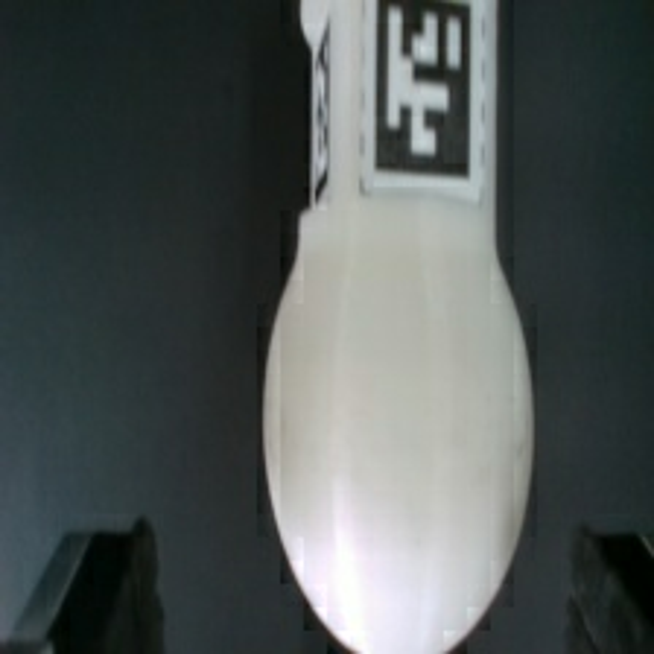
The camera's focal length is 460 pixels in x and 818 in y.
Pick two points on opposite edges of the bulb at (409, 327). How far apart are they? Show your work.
Physical size ≈ 4.9 cm
Edge pixels: (275, 327), (518, 327)
Size in pixels = 518 − 275 = 243 px
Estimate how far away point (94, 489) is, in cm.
13.8
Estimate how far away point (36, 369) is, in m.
0.136
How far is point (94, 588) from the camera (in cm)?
7.0
